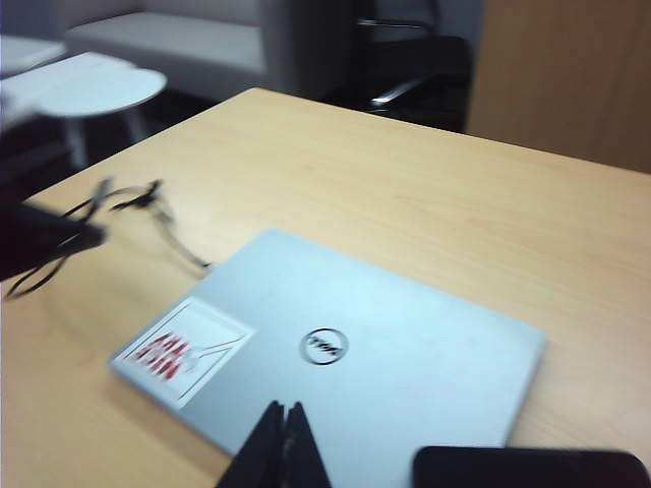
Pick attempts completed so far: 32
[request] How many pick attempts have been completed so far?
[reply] 32 pick attempts
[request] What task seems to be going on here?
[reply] Possibly reaching for a closed laptop
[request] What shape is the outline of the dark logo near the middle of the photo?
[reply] The logo's outline is a circle.
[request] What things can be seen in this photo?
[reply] Laptop, sticker, cable, wooden table, seats, small white table
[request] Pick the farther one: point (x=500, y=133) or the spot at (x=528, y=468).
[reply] Point (x=500, y=133), it's more distant.
